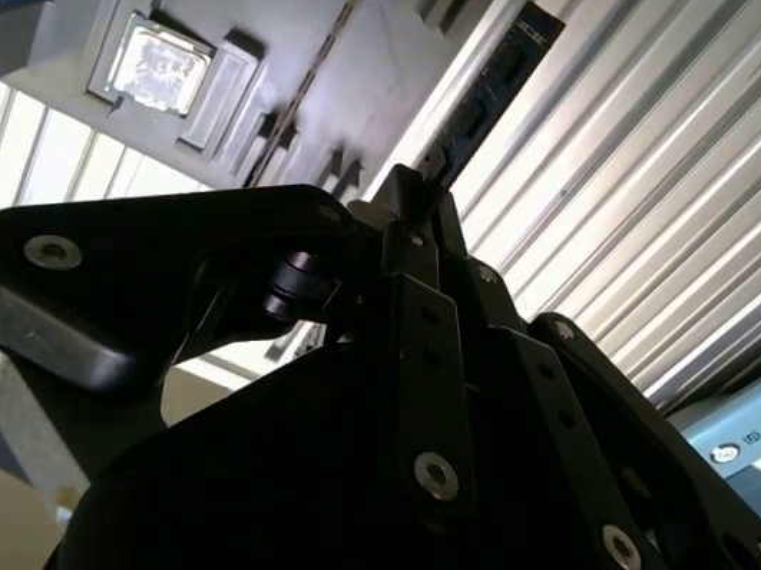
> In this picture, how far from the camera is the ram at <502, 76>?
About 13.5 centimetres.
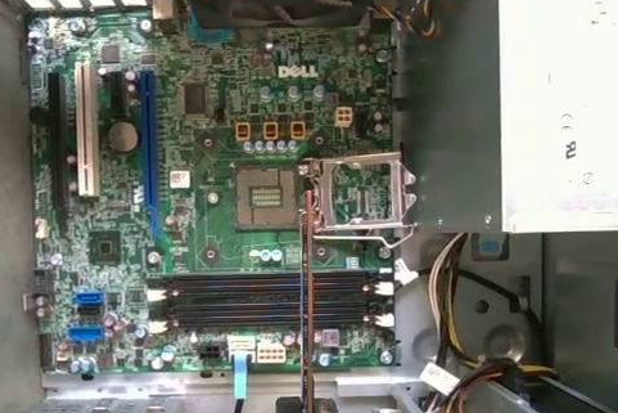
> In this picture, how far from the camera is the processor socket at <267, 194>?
About 34.4 centimetres.
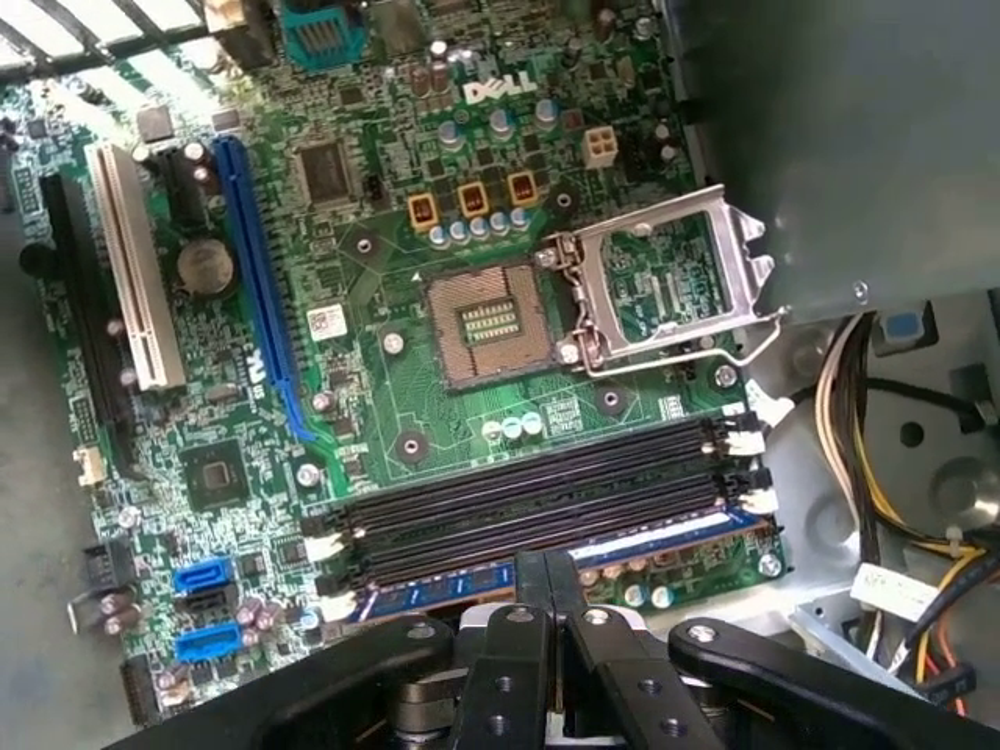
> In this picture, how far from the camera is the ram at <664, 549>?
About 18.6 centimetres.
